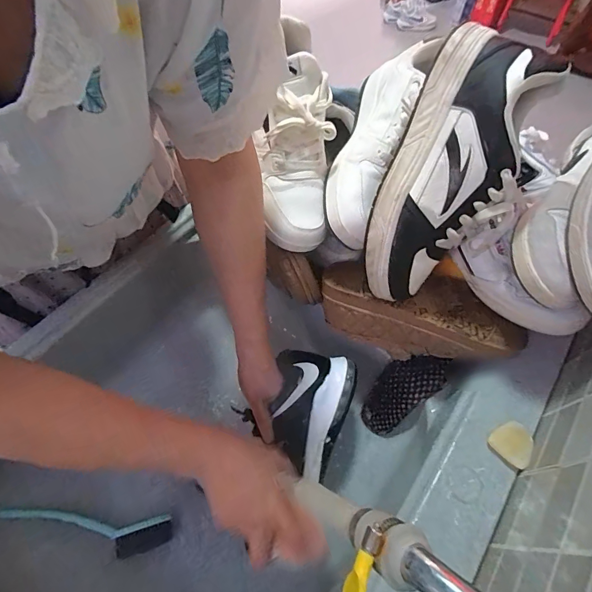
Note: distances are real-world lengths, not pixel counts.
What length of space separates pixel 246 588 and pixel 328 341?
1.158ft

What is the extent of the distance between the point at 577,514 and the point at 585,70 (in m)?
2.43

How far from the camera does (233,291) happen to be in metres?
0.44

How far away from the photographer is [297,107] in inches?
16.61

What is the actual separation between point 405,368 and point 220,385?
1.019 ft

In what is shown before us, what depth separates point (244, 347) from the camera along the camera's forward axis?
18.28 inches

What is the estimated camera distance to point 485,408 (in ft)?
1.39

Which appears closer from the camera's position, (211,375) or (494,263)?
(494,263)

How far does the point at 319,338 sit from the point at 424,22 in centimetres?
236.6

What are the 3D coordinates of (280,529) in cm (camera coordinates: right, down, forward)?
(-1.6, 23.5, 37.7)

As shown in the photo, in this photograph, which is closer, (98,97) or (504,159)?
(98,97)

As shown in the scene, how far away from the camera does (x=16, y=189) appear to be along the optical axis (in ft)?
0.72

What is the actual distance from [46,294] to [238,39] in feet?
1.31

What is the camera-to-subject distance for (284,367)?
0.48 metres

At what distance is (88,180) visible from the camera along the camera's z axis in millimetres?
265

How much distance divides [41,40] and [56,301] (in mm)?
396

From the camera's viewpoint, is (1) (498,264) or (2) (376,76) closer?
(1) (498,264)

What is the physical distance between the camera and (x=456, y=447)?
1.329 feet

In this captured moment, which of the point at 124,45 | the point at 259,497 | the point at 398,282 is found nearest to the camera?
the point at 124,45

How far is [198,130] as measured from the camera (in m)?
0.31

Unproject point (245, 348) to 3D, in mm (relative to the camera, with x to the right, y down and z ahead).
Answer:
(-63, 65, 464)

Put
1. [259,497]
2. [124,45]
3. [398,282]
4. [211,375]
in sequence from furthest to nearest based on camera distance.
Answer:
[211,375] > [398,282] > [259,497] > [124,45]

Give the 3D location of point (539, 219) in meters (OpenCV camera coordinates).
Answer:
(0.247, -0.078, 0.378)
